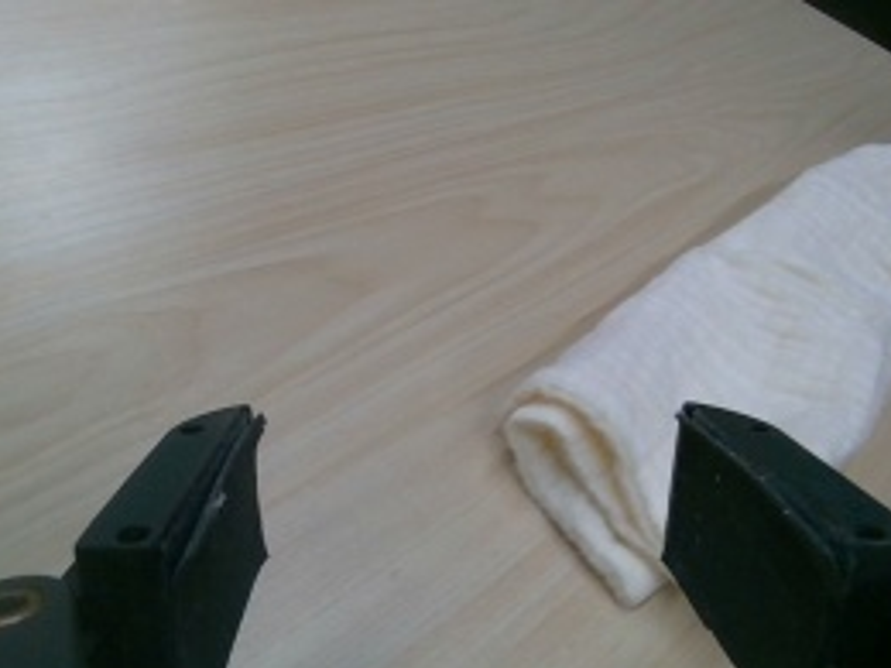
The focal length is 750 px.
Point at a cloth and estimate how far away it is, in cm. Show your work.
Location: (769, 330)
Edge pixels: (685, 253), (846, 458)
Size in pixels = sqrt((846 - 685)**2 + (458 - 253)**2) = 261 px
Physical size ~ 8.9 cm
Distance = focal length * physical size / size in pixels = 750 * 8.9 / 261 = 25.6 cm
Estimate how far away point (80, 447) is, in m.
0.18
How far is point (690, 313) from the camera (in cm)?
25.0
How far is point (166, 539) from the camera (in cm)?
7.0
